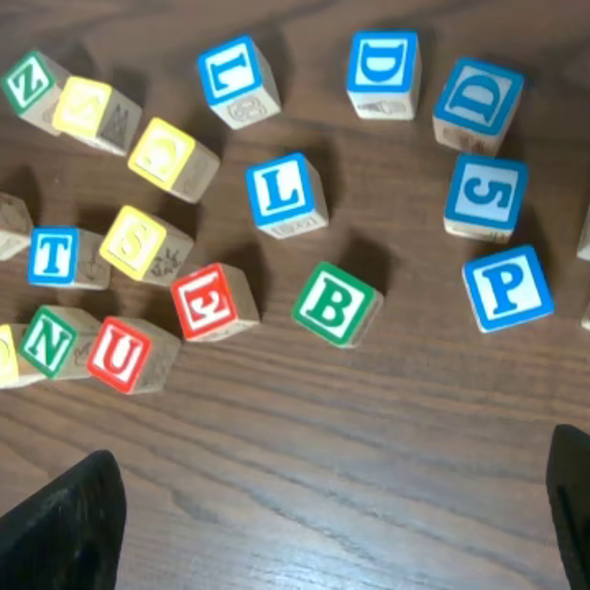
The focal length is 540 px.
Input: On which side should I place a label so it stays clear of the yellow cube at pixel column 147, row 247, left or right?
Output: Right
Input: To reach the yellow cube at pixel column 147, row 247 from the image centre, should the gripper move away from or towards the image's left edge?
Output: Towards
